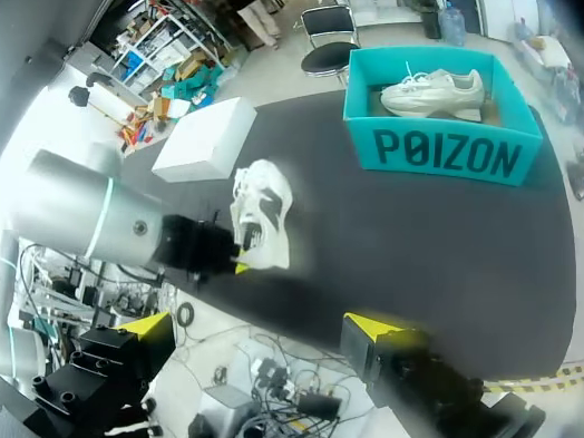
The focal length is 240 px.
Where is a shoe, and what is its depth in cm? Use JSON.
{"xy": [263, 213], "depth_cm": 46.8}
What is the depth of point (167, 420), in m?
1.38
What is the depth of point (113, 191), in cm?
21.0
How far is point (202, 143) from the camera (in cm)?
71.2
